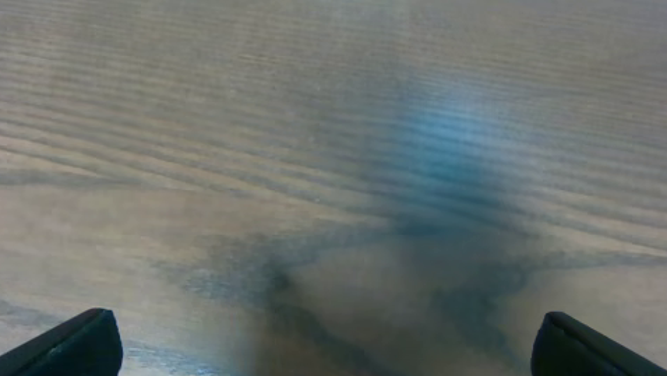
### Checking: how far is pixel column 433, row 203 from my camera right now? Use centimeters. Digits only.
20.9

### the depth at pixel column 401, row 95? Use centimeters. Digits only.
23.2

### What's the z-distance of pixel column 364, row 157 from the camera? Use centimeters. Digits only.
21.7

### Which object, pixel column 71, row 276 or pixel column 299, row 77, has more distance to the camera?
pixel column 299, row 77

